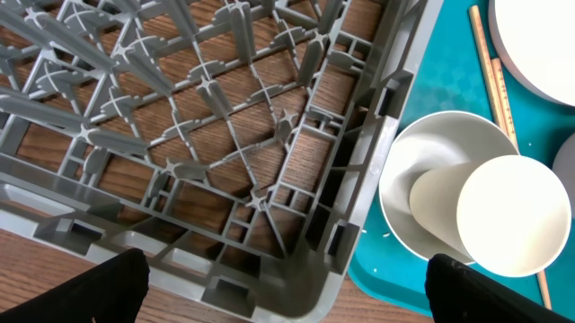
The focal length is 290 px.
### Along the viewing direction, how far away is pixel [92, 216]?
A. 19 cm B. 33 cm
A. 19 cm

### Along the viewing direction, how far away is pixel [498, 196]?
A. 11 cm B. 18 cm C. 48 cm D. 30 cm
B. 18 cm

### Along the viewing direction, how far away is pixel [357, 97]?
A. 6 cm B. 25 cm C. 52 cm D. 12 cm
B. 25 cm

